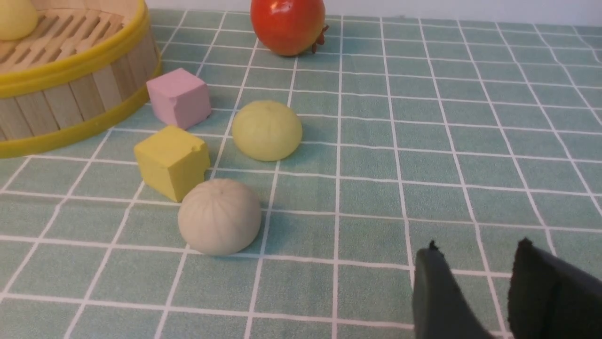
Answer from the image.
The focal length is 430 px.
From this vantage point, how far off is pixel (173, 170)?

About 29.5 cm

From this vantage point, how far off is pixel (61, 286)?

About 26.4 cm

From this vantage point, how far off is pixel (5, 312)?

About 25.1 cm

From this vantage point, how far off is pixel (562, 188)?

About 32.7 cm

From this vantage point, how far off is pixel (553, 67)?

About 45.9 cm

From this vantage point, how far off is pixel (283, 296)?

About 25.9 cm

